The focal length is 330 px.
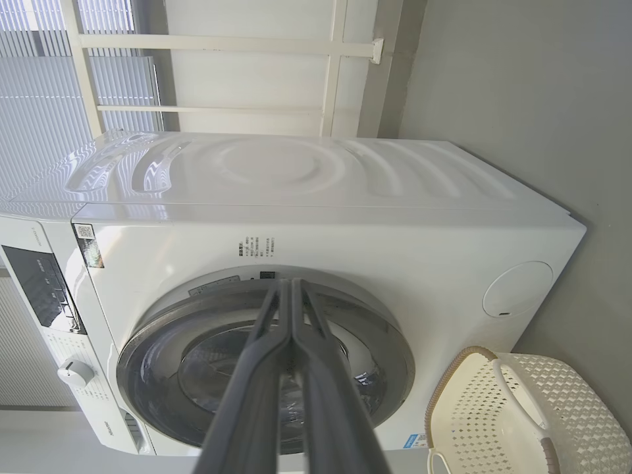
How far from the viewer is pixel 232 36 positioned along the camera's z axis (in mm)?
903

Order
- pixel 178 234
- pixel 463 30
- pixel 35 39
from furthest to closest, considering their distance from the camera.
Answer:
pixel 35 39, pixel 463 30, pixel 178 234

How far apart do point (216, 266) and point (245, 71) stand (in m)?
0.88

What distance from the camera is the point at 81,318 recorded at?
382mm

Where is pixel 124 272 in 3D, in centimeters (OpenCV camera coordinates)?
(-22.1, 4.1, 35.1)

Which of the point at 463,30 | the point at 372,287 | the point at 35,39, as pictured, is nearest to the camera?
the point at 372,287

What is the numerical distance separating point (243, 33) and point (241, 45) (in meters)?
0.07

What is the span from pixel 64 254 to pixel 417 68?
37.59 inches

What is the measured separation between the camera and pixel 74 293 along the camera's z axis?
0.36 meters

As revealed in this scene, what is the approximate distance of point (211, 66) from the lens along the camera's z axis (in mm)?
993

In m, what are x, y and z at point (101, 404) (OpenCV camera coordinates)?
(-0.342, 0.269, 0.476)

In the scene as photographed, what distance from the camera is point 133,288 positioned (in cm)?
36.2

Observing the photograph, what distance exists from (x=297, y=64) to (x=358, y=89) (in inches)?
8.68

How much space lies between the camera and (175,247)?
0.34 metres

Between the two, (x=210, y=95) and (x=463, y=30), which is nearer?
(x=463, y=30)

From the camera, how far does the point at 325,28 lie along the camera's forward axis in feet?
3.24

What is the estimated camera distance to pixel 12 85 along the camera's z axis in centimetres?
93.1

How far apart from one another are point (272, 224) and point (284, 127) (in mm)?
859

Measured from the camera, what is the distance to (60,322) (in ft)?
1.26

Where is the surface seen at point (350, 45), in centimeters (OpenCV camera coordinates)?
(10.4, -58.6, 99.5)

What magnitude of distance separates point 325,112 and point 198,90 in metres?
0.43

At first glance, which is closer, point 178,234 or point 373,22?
point 178,234

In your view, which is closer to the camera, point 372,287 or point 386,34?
point 372,287
